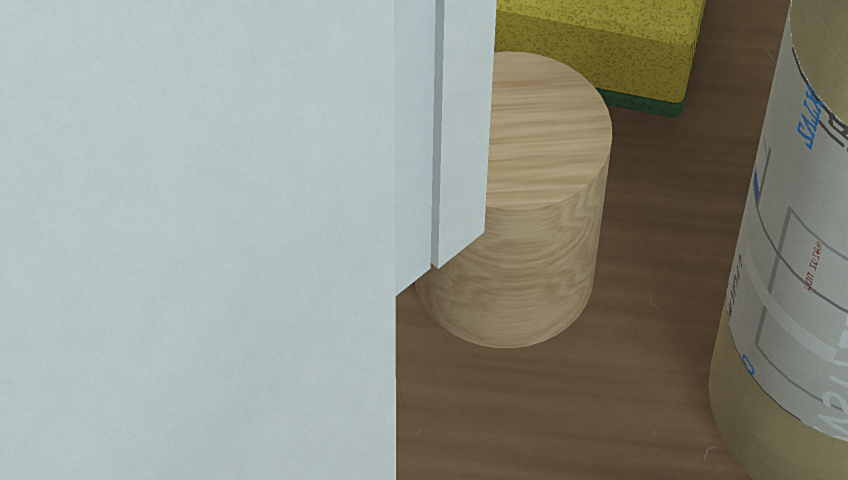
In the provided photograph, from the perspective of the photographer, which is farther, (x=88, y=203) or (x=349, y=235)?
(x=349, y=235)

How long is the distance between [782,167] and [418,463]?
142 mm

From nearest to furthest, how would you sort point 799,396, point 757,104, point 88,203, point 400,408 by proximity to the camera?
point 88,203 < point 799,396 < point 400,408 < point 757,104

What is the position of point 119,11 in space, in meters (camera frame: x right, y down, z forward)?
(-0.034, -0.025, 0.247)

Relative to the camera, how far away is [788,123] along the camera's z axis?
476 millimetres

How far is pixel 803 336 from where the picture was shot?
0.514 metres

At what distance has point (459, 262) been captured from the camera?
570mm

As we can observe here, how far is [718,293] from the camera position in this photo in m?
0.608

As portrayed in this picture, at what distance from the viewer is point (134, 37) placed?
253 mm

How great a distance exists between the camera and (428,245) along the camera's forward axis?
0.412 metres

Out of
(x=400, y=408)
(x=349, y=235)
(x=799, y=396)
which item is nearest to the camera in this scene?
(x=349, y=235)

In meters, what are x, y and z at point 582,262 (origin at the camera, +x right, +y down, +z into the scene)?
(0.041, 0.006, 0.580)

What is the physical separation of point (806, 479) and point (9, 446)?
1.012ft

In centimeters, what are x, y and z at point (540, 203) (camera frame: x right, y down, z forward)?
(2.8, -0.9, 54.6)

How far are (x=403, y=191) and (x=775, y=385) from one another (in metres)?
0.177

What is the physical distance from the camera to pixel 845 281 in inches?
19.23

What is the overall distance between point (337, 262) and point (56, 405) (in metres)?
0.052

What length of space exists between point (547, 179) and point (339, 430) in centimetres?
19.4

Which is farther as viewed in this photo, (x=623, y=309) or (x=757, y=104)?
(x=757, y=104)

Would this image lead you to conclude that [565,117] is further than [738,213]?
No

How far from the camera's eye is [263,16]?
0.885ft

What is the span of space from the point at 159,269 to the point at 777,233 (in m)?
0.239

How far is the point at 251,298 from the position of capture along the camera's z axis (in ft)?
1.030
